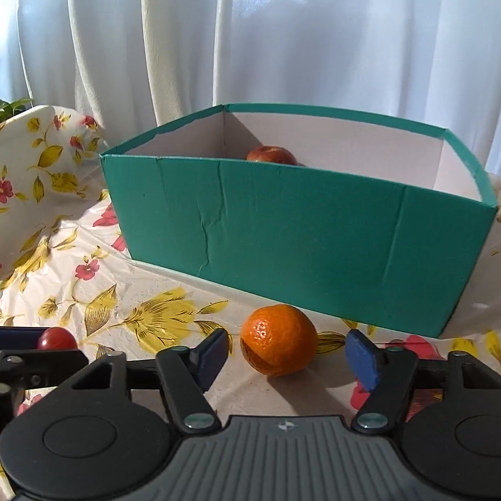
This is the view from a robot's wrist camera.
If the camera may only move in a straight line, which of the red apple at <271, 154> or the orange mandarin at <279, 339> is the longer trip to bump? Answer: the red apple
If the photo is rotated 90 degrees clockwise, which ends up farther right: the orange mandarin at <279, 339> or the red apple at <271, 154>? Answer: the red apple
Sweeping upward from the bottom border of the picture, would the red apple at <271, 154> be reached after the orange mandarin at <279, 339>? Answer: yes
